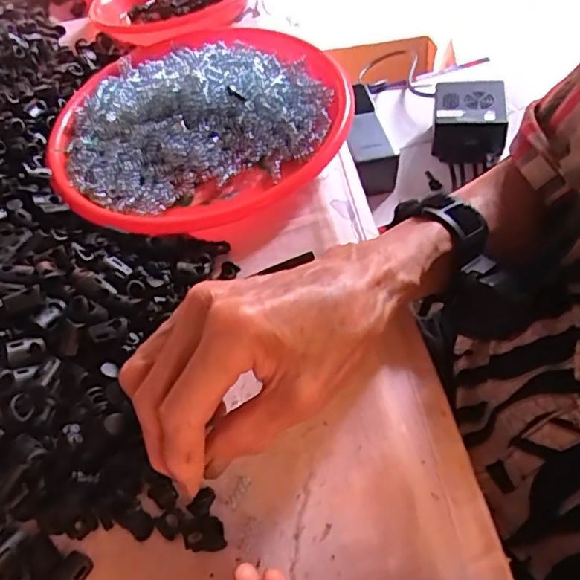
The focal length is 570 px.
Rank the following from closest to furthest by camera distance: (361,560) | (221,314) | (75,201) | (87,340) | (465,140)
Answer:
(221,314)
(361,560)
(87,340)
(75,201)
(465,140)

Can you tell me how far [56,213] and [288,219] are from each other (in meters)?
0.16

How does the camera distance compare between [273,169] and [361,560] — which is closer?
[361,560]

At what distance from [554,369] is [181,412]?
0.25m

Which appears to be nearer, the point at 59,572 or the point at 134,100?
the point at 59,572

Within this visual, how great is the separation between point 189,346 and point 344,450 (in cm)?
10.6

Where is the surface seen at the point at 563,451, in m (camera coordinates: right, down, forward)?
(0.159, 0.094, 0.333)

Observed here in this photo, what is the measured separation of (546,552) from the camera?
356mm

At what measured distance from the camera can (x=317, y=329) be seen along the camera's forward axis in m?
0.24

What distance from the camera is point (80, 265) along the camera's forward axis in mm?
344

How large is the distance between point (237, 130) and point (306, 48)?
4.19 inches

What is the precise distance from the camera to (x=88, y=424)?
0.950 ft

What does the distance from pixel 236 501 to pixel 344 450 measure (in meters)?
0.06

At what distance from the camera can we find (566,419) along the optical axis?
0.34m

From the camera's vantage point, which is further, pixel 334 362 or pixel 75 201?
pixel 75 201

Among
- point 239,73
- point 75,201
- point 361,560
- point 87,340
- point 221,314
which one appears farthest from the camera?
point 239,73

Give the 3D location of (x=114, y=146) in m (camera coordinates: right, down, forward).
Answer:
(-0.129, -0.105, 0.421)

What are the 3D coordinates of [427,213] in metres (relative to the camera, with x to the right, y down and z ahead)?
(0.079, -0.044, 0.328)

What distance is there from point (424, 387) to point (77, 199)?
0.27m

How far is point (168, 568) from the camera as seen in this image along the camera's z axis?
267 mm

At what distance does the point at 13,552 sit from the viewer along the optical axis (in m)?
0.27

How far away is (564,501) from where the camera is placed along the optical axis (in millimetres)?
334

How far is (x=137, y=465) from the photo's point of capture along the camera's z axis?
288 mm
